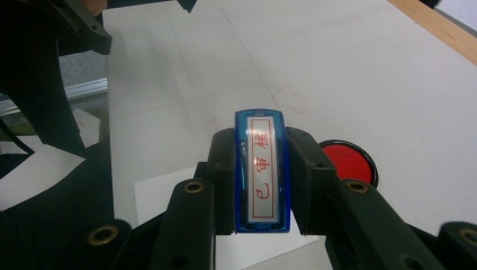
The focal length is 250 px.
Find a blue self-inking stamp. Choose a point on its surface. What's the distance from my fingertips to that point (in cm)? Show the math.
Where the fingertips would meet: at (257, 148), depth ≈ 11.2 cm
Blue self-inking stamp: at (262, 169), depth ≈ 8.5 cm
Ahead = object depth - fingertip depth = 8.5 - 11.2 = -2.7 cm
Right of the fingertips ≈ 0.0 cm
Down from the fingertips ≈ 0.6 cm
Straight-line distance = √(ahead² + right² + down²) = √((-2.7)² + 0.0² + 0.6²) = 2.8 cm
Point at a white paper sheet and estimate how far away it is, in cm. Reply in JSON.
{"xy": [50, 163], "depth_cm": 28.5}
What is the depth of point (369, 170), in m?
0.24
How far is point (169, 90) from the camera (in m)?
0.32
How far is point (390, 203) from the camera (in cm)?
23.4
